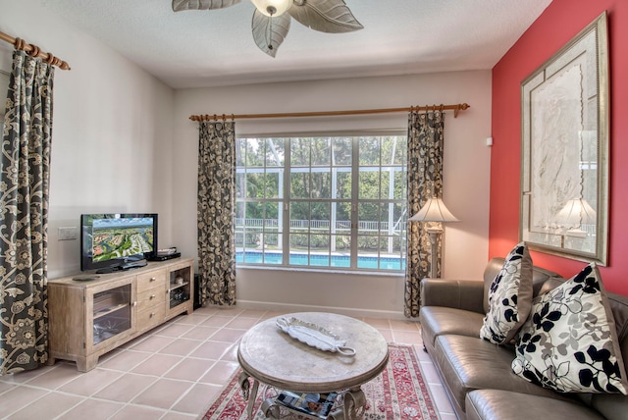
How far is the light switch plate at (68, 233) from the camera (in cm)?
228.9
